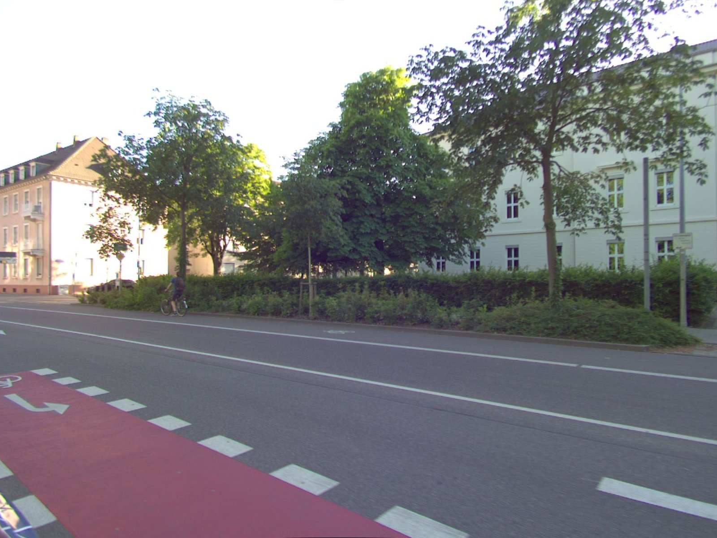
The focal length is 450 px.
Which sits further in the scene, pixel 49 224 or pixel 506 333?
pixel 49 224

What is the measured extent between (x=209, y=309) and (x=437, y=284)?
10.5 meters

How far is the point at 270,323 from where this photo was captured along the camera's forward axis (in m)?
16.5

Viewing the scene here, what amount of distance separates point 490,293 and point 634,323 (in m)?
7.69

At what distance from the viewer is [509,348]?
10.1 metres

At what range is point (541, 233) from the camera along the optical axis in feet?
107

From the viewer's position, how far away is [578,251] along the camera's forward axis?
1214 inches

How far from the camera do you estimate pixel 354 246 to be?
2429cm

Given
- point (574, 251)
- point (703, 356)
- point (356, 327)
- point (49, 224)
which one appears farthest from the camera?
point (49, 224)

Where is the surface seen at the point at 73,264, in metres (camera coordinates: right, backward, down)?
(-28.23, -43.25, -0.40)

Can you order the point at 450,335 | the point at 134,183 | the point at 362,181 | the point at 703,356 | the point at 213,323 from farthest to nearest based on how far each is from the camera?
the point at 362,181 → the point at 134,183 → the point at 213,323 → the point at 450,335 → the point at 703,356

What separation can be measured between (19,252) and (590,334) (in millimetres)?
54083

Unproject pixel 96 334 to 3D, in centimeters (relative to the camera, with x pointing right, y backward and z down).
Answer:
(-720, -1200, 174)

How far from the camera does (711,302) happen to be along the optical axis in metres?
14.4

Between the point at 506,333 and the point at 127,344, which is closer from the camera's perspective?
the point at 127,344

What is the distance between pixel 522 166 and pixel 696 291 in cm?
687

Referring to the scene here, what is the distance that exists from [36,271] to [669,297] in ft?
167

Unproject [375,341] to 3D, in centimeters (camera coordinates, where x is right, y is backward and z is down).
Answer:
(41, -1107, 174)

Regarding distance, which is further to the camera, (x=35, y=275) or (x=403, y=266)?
(x=35, y=275)

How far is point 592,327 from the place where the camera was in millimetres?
10920

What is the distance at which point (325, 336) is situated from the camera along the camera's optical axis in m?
12.0

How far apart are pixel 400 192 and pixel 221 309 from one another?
38.9ft

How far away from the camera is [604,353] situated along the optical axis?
30.4 feet
